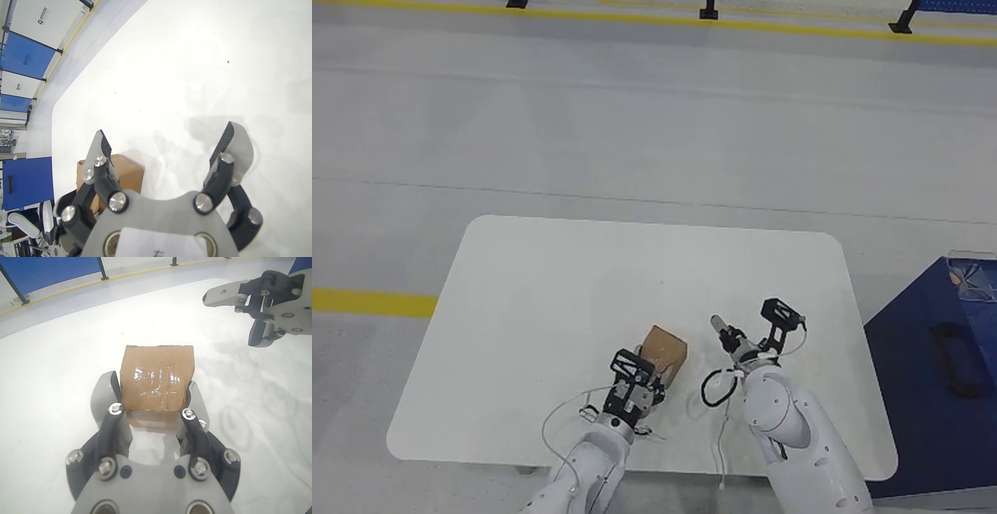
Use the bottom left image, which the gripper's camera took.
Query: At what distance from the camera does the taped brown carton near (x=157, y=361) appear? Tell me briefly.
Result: About 0.138 m from the camera.
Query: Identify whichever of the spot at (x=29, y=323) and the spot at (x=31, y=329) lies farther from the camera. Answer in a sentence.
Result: The spot at (x=29, y=323) lies farther out.
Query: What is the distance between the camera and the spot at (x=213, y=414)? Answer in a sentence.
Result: I'd estimate 0.194 m.
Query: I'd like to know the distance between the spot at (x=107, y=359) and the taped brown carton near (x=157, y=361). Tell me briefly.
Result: ~0.168 m
